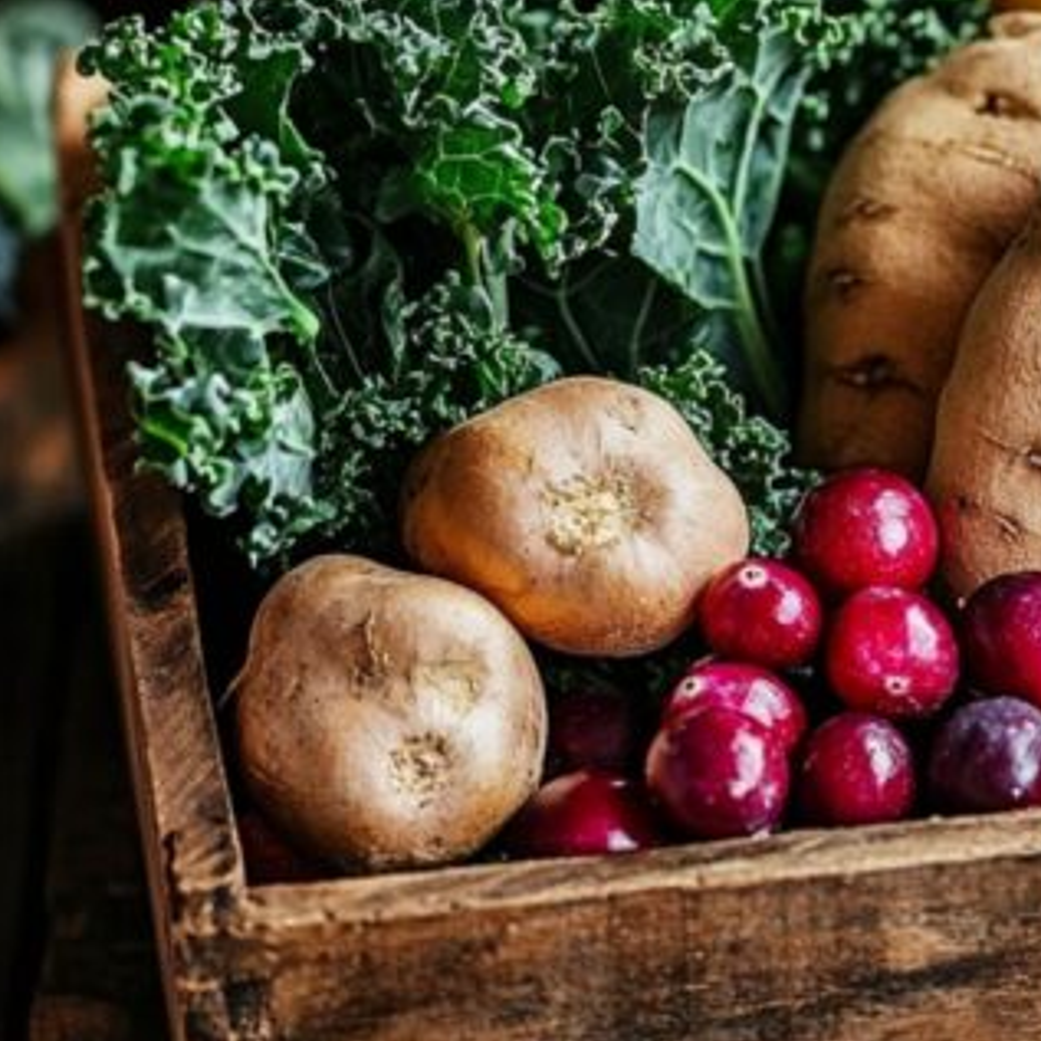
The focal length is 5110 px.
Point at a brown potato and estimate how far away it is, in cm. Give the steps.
Location: (579, 517)
Endpoints: (408, 484), (747, 550)
Size in pixels = sqrt((747 - 408)^2 + (550 - 484)^2) = 345 px
Actual size: about 4.9 cm
Depth = focal length * actual size / size in pixels = 5110 * 4.9 / 345 = 72.6 cm
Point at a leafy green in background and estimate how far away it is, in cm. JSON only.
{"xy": [497, 136], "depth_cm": 73.3}
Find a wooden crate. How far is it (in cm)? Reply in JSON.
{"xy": [953, 950], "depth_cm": 70.5}
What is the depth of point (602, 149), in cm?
75.3
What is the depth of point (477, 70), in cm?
73.8
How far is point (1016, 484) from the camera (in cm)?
74.6
